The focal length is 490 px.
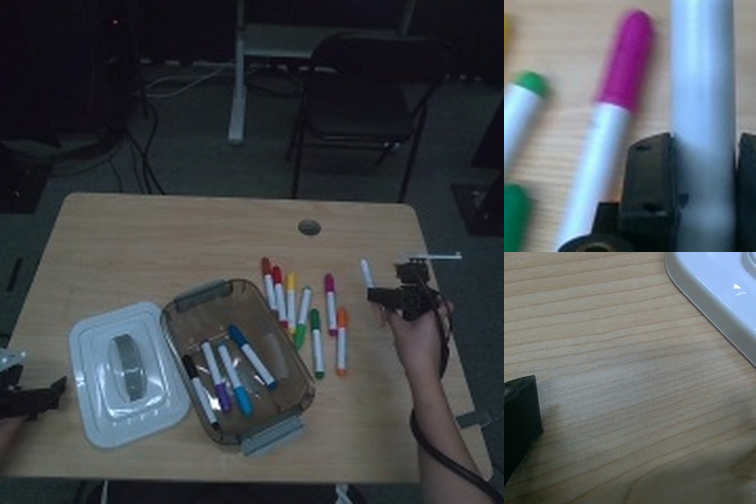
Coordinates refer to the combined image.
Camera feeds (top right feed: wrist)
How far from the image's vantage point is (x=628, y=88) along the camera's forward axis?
20.1cm

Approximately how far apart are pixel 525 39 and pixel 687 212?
0.569 ft

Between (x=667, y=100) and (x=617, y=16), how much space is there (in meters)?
0.053

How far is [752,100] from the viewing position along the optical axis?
0.638ft

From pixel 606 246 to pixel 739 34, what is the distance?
155 mm

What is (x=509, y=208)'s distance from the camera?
19.4 centimetres

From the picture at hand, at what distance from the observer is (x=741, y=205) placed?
96mm

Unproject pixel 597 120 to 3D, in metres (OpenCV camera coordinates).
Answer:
(-0.013, -0.002, 0.197)

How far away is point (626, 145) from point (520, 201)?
0.048 meters

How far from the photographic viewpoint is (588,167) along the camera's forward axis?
19.0 cm

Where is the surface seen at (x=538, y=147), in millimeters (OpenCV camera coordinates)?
(-40, 10, 218)

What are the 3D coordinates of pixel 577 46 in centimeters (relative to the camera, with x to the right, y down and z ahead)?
(-2.4, -3.7, 23.5)

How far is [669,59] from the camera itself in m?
0.215

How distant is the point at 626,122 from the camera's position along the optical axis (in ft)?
0.649

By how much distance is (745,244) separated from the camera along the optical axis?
0.294 feet

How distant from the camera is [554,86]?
229 millimetres
